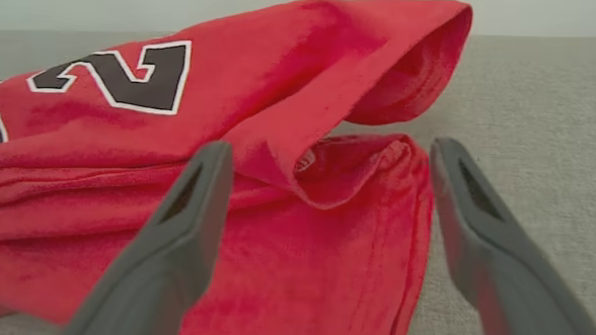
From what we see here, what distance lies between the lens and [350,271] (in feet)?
0.700

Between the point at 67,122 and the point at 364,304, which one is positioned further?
the point at 67,122

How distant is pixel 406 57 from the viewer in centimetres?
20.7

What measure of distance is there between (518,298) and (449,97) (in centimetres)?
26.0

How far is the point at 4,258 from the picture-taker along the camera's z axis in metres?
0.217

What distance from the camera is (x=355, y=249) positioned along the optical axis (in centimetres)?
22.1

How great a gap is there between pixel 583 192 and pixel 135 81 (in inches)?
9.14

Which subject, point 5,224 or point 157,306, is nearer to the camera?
point 157,306

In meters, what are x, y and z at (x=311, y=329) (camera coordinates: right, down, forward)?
(0.006, 0.063, 0.197)

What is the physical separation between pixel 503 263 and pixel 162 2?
66.2 centimetres

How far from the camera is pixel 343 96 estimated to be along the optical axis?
200mm

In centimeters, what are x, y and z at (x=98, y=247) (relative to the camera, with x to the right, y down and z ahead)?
(-8.5, 3.4, 22.6)

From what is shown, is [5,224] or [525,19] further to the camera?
[525,19]

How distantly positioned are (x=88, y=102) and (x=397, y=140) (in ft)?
0.498

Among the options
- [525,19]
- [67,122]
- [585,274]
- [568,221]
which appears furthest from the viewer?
[525,19]

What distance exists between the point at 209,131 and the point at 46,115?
8.4 centimetres

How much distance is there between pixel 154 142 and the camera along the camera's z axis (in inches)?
9.40

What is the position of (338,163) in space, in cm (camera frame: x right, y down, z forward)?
(2.0, -0.2, 23.4)

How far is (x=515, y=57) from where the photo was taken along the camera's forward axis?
35.7cm

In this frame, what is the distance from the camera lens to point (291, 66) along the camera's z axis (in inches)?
9.29

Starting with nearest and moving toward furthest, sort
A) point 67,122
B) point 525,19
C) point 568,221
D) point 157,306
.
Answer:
point 157,306
point 568,221
point 67,122
point 525,19

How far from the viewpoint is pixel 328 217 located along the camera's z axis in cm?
23.4

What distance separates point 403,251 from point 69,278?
0.458ft
